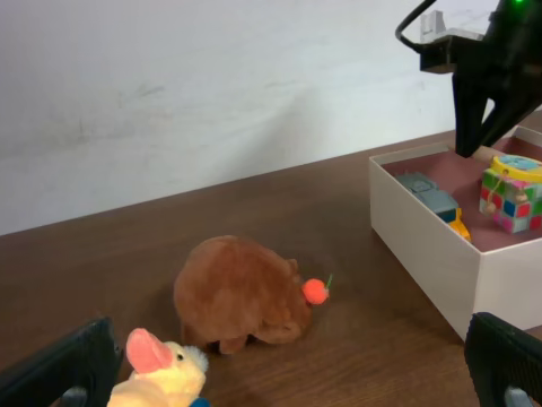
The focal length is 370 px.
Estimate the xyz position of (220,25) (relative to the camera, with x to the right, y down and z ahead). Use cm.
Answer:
(-7.1, -25.4, 52.7)

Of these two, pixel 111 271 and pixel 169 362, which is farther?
pixel 111 271

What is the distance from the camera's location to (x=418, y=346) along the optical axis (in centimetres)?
28.6

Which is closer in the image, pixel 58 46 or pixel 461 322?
pixel 461 322

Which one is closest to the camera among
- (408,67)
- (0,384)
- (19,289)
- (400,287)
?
(0,384)

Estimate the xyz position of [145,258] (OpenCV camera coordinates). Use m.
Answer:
(-0.155, 0.068, 0.467)

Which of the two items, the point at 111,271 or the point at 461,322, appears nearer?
the point at 461,322

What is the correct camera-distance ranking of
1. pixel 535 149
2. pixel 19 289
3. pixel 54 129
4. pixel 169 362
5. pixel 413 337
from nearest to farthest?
pixel 169 362
pixel 413 337
pixel 535 149
pixel 19 289
pixel 54 129

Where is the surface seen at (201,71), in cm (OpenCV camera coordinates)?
(-10.1, -19.4, 54.9)

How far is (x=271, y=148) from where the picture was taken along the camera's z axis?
0.623 metres

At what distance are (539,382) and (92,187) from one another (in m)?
0.619

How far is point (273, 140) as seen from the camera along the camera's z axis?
2.025ft

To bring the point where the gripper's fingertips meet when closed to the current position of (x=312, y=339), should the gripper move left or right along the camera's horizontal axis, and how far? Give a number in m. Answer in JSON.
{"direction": "right", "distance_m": 0.030}

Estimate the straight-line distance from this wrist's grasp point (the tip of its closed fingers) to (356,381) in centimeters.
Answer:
20.9

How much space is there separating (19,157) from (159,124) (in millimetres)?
200

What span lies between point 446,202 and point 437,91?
386mm

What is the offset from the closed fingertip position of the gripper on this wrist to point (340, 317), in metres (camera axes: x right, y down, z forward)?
(0.058, 0.069, 0.233)

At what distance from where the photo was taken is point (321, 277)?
0.380 meters

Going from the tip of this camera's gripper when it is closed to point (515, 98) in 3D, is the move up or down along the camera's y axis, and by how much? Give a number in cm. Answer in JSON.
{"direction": "up", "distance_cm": 12.2}

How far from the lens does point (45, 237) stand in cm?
55.9

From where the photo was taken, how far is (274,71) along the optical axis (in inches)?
22.44

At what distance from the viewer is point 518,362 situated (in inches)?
2.78

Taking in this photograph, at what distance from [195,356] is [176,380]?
0.033 m

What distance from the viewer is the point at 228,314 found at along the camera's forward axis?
289 mm

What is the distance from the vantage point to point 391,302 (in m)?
0.332

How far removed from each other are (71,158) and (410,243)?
1.618 feet

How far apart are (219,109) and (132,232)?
225 mm
